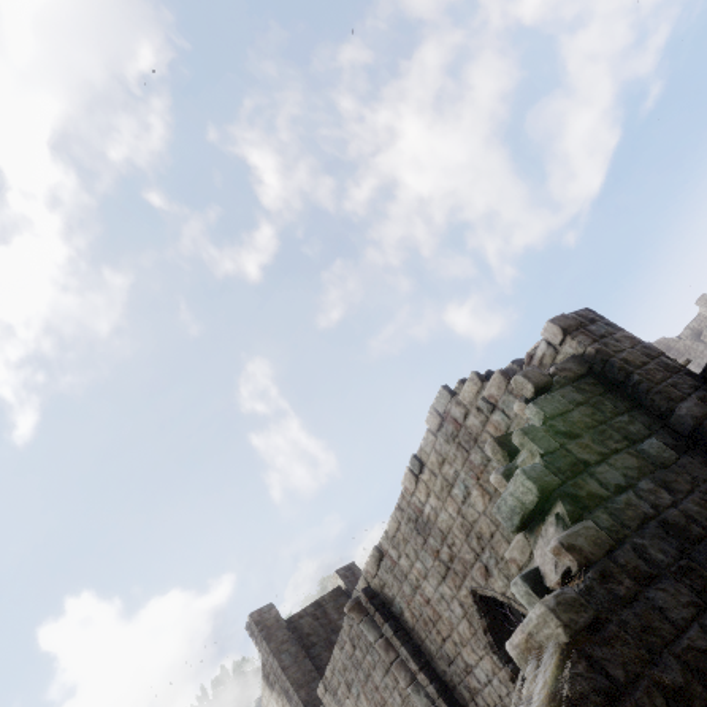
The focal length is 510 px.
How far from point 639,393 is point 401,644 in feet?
31.3

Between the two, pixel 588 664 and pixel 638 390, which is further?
pixel 638 390

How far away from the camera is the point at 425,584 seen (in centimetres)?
1239

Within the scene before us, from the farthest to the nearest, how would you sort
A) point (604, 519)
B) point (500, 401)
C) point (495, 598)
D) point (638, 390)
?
point (495, 598) > point (500, 401) > point (638, 390) > point (604, 519)

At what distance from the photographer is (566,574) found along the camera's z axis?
4937mm

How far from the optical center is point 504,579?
33.7 feet

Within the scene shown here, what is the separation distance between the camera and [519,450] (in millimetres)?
6767

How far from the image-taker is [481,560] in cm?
1071

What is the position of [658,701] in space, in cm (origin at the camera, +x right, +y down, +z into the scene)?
(238, 273, 388)

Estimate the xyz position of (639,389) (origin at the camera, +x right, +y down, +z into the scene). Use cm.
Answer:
(410, 55, 743)

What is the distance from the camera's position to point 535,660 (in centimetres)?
428

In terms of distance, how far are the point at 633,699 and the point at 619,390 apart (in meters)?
4.67

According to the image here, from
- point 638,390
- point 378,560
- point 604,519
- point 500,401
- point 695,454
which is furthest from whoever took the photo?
point 378,560

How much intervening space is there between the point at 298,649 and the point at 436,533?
1448 centimetres

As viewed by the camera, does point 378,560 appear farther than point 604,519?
Yes

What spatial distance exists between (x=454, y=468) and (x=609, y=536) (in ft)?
18.6

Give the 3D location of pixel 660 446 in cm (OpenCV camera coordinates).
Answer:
(393, 122, 659)

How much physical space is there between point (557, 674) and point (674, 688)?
95 centimetres

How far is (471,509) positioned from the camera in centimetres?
1069

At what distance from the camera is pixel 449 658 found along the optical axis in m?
12.2

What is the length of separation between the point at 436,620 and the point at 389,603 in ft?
5.97

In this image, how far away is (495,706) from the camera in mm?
11197

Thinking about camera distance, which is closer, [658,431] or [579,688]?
[579,688]
